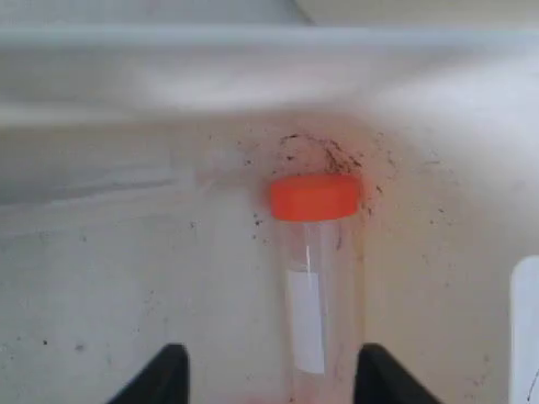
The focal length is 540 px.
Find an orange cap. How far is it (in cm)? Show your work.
Pixel: (315, 197)
Edges: (270, 197), (359, 197)
Size in pixels = 359 - 270 = 89 px
True size ≈ 3.5 cm
Depth = focal length * true size / size in pixels = 540 * 3.5 / 89 = 21.2 cm
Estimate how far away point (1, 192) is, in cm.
18.5
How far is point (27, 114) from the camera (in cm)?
18.2
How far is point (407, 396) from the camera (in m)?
0.094
